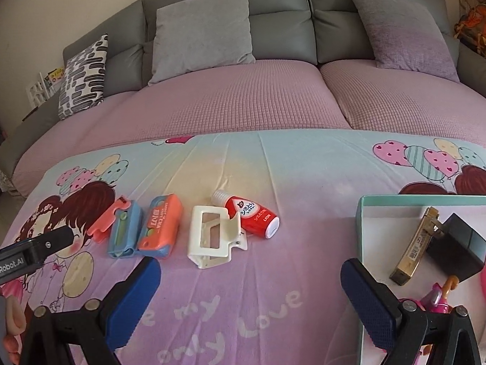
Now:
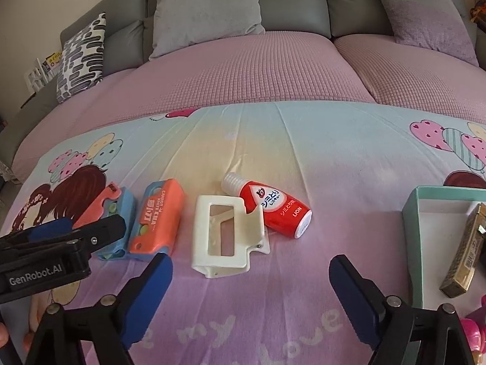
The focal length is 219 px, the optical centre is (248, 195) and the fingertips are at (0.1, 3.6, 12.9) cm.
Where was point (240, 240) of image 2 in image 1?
[223, 238]
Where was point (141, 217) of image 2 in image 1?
[148, 223]
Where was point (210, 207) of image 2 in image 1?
[202, 215]
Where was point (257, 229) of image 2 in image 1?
[236, 230]
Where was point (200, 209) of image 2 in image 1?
[194, 216]
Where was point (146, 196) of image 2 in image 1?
[151, 207]
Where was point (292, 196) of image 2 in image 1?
[264, 206]
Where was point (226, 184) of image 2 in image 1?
[215, 198]
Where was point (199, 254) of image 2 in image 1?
[194, 247]
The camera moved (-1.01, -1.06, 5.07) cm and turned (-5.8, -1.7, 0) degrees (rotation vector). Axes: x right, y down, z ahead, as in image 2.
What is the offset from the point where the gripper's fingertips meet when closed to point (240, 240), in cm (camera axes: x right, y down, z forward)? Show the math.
Same point in image 1: (223, 238)
Lens distortion: small
Without the rotation = (223, 238) rotated by (5.8, 1.7, 0) degrees = (230, 215)
Shift in y = 215 - 240 = -25 px
Pixels from centre = 215 - 195 = 20 px
Depth = (focal length * move down - pixels from centre * move ahead) / shift = (219 * (-1.06) - 20 * 5.07) / (-25) = (-232.14 - 101.4) / (-25) = -333.54 / (-25) = 13.3 cm
Right of the camera = (x - centre x) * depth / focal length = (240 - 248) * 13.3 / 219 = -0.5 cm
Down from the camera = (y - centre y) * depth / focal length = (240 - 195) * 13.3 / 219 = 2.7 cm
Offset = (right, down, depth) - fingertips = (-0.5, 2.7, 13.3) - (0.1, 3.6, 12.9) = (-0.6, -0.9, 0.4) cm
Would closing now pinch that exact spot? maybe
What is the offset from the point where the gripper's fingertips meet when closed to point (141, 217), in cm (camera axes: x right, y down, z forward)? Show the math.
Same point in image 1: (148, 223)
Lens distortion: large, but it mostly cancels out here
Without the rotation = (148, 223) rotated by (5.8, 1.7, 0) degrees = (156, 200)
Shift in y = 200 - 217 = -17 px
Pixels from centre = 200 - 195 = 5 px
Depth = (focal length * move down - pixels from centre * move ahead) / shift = (219 * (-1.06) - 5 * 5.07) / (-17) = (-232.14 - 25.35) / (-17) = -257.49 / (-17) = 15.1 cm
Right of the camera: about -8.1 cm
Down from the camera: about 1.7 cm
Offset = (right, down, depth) - fingertips = (-8.1, 1.7, 15.1) - (0.1, 3.6, 12.9) = (-8.2, -1.9, 2.2) cm
Would closing now pinch that exact spot? no
